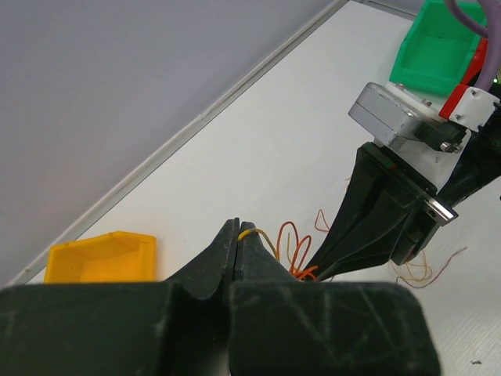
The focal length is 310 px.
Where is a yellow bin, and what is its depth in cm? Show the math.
Pixel: (101, 257)
Edges: (49, 258), (156, 255)
Size in the image = √((156 − 49)² + (258 − 255)²) = 107 px
True size ≈ 18.6 cm
Distance from the camera = focal length × true size / size in the image = 310 × 18.6 / 107 = 53.9 cm
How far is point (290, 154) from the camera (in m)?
0.613
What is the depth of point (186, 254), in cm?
56.6
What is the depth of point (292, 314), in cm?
3.1
